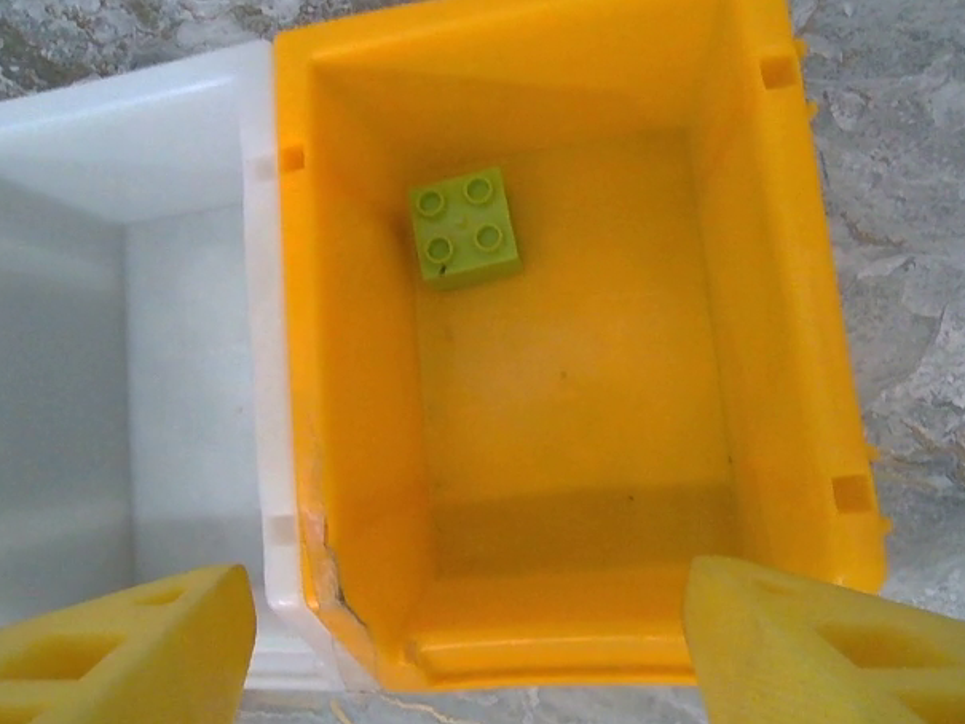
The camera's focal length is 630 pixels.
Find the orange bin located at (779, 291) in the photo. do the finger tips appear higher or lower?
Lower
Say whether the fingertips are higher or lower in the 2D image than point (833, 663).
Higher
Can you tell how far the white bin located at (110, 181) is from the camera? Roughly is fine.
Around 8 in
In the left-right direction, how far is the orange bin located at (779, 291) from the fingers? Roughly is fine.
Right 3 in
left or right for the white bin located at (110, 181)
Left
